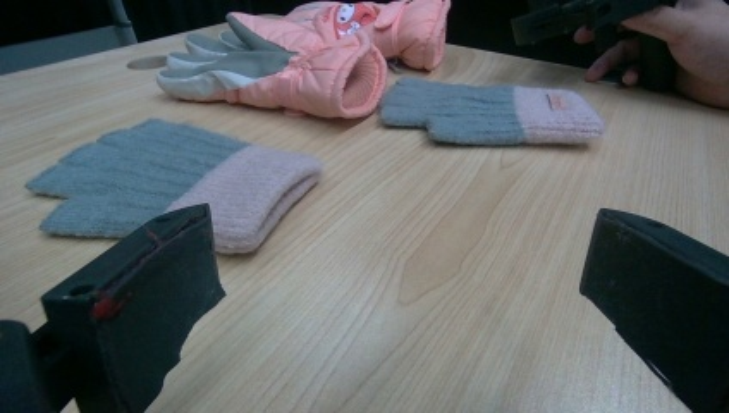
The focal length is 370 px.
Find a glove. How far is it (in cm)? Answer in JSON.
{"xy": [470, 116], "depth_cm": 27.9}
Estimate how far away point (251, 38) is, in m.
0.323
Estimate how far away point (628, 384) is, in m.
0.131
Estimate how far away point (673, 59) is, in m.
0.322
